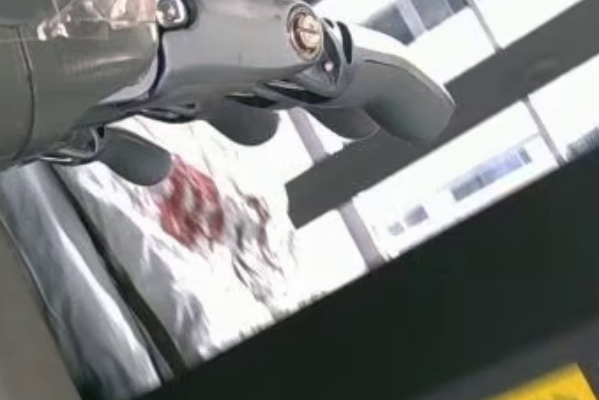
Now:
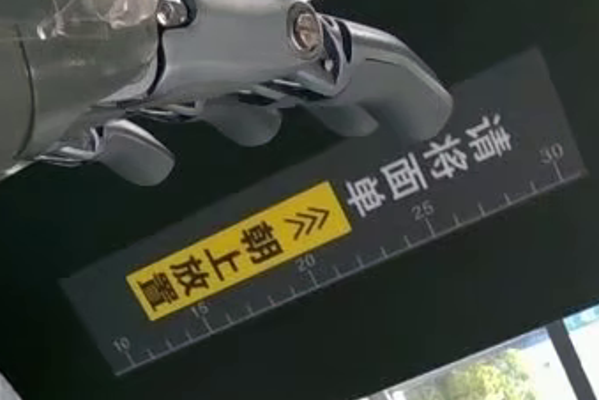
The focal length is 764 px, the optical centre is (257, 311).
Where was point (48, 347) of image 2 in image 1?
out of view
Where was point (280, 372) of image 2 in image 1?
out of view
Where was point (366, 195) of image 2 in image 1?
out of view
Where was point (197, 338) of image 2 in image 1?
out of view
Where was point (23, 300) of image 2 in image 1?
out of view
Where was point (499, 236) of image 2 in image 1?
out of view
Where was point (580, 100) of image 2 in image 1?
out of view
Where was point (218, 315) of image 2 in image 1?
out of view
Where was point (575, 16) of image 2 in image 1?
out of view
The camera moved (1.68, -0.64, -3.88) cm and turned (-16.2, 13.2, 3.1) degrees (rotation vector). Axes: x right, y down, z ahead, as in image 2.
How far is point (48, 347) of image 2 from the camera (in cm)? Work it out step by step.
Match in image 1: out of view, so can't triangulate
Depth by eye ≈ 33.5 cm
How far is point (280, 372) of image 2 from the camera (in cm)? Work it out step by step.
Match in image 1: out of view, so can't triangulate
Depth by eye ≈ 32.1 cm
